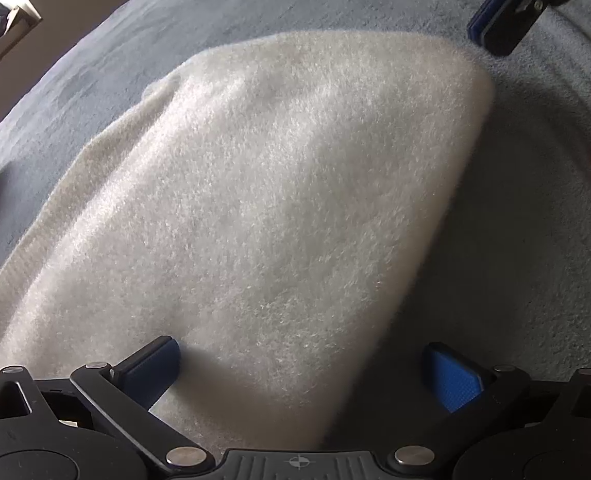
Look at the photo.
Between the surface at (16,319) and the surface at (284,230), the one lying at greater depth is the surface at (16,319).
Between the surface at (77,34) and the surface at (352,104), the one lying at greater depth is the surface at (77,34).
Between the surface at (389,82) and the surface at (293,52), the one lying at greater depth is the surface at (293,52).
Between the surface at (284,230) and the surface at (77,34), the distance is 175.7 centimeters.
